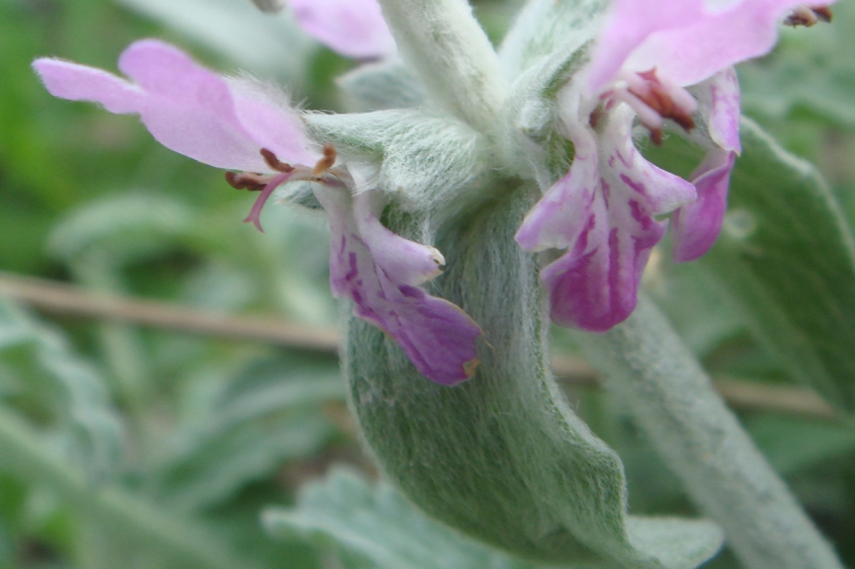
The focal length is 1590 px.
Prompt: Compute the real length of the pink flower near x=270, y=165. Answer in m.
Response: 0.023 m

